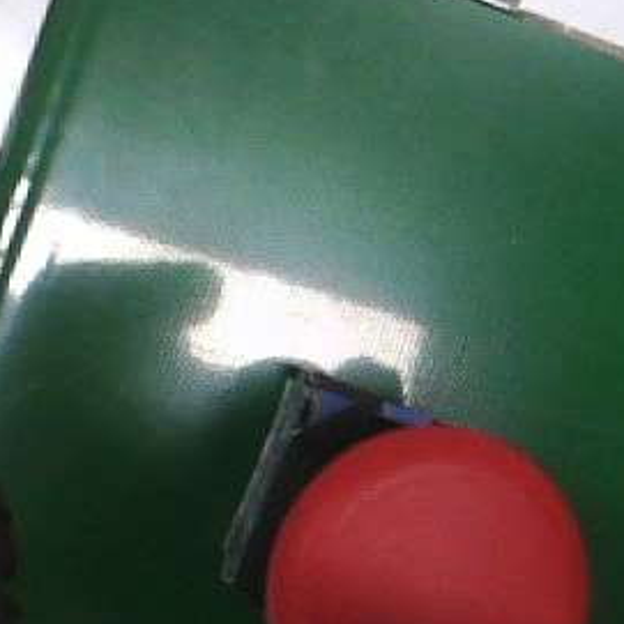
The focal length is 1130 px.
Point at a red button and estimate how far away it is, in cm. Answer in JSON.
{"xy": [429, 579], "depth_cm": 13.6}
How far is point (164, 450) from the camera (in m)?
0.197
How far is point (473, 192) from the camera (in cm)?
20.8
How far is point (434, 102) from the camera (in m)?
0.206
